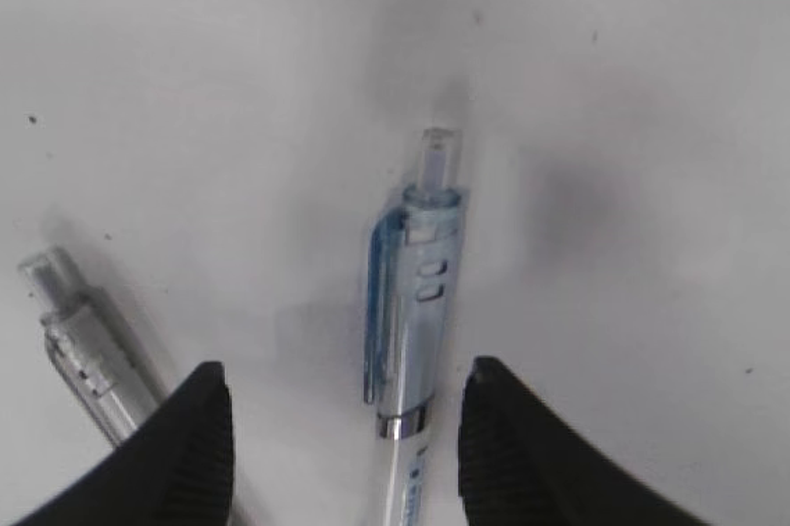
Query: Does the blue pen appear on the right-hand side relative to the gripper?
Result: yes
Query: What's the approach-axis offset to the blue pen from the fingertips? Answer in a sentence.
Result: Looking down the gripper's axis, the fingertips are behind the blue pen by 1.2 centimeters.
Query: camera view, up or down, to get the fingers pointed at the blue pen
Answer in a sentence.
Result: From the wrist cam's viewpoint, getting the tool on the blue pen means going down.
